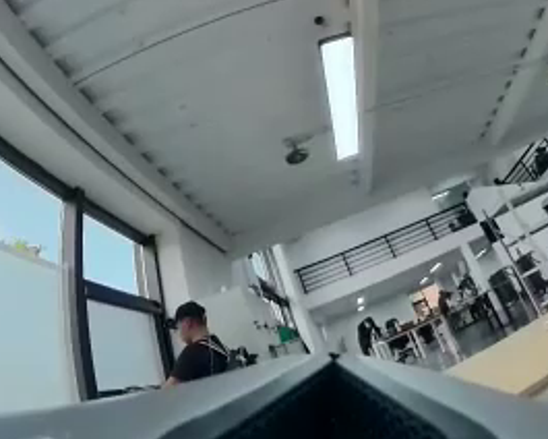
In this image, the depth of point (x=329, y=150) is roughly 293.7 centimeters.
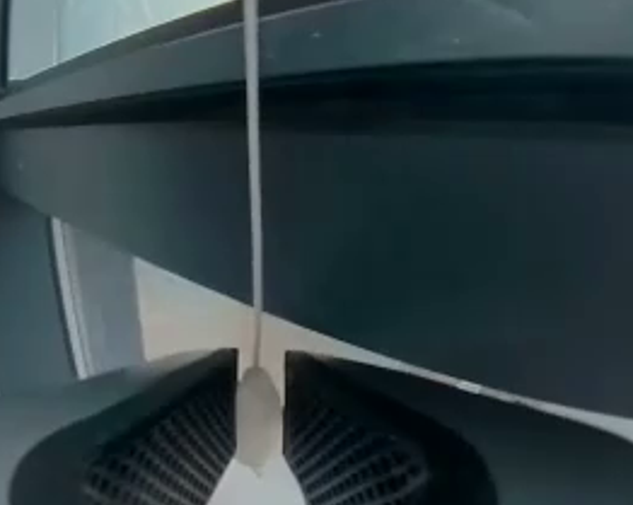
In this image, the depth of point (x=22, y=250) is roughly 36.6 centimeters.
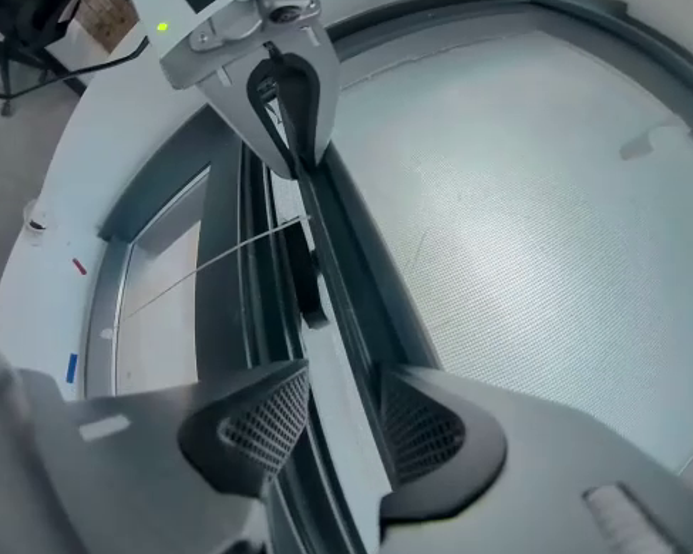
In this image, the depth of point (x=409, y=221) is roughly 20.7 centimeters.
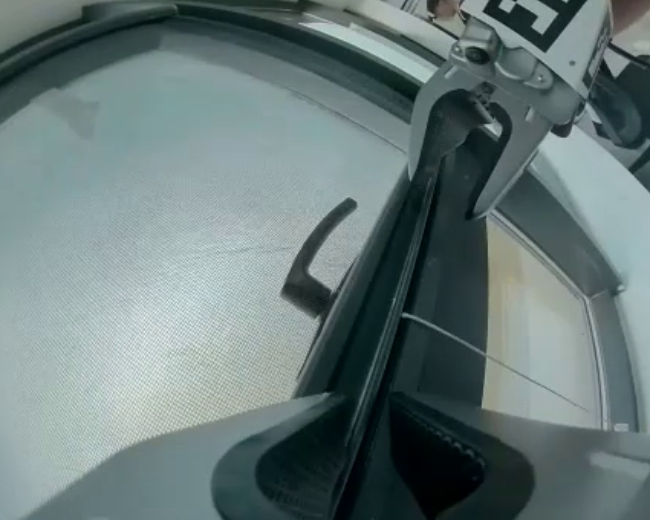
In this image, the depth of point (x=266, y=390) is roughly 15.3 centimeters.
